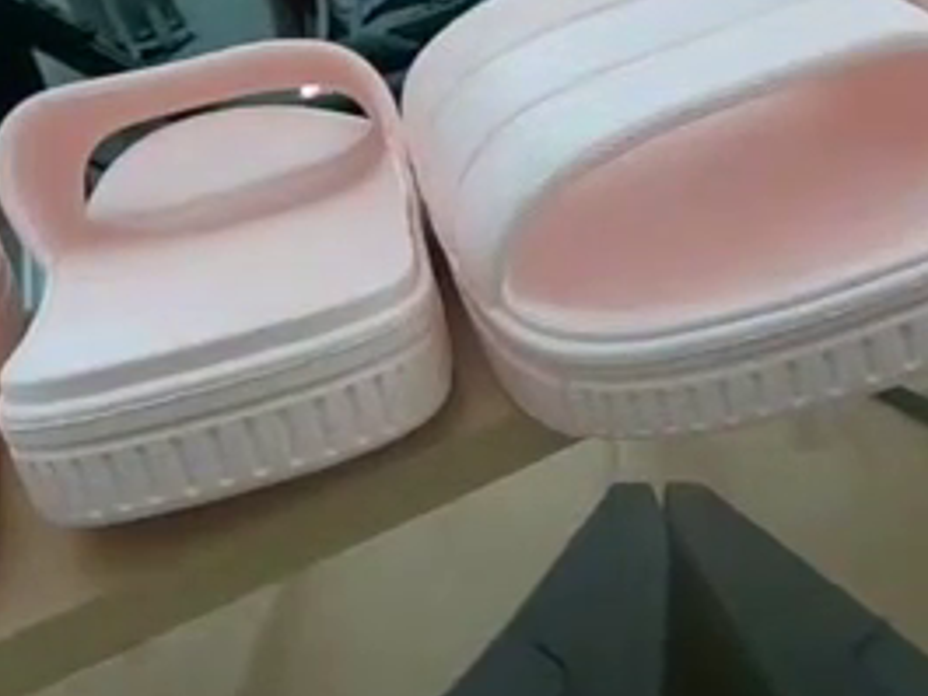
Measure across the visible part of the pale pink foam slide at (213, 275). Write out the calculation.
Real span ~ 7.4 cm
Edge pixels: (35, 318), (416, 228)
Apparent span = sqrt((416 - 35)**2 + (318 - 228)**2) = 391 px
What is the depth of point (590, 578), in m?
0.08
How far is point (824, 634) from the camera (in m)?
0.07
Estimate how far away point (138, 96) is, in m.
0.28
